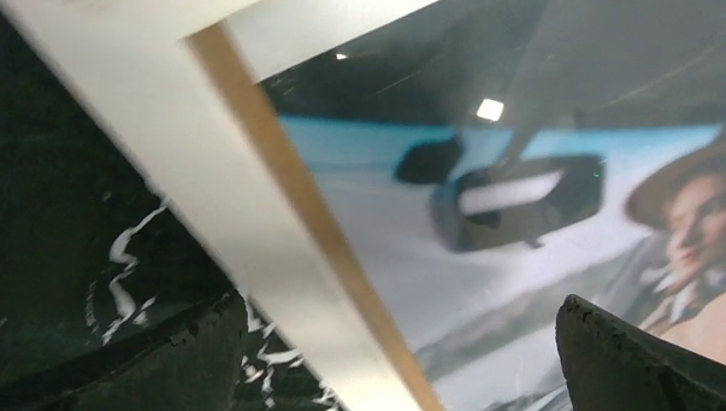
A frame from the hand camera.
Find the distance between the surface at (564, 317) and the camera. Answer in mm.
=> 137mm.
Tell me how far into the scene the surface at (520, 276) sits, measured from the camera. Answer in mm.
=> 169mm.
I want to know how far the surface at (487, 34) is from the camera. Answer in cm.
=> 11.8cm.
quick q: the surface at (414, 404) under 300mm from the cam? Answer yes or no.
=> Yes.
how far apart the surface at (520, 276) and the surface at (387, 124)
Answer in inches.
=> 3.0in.
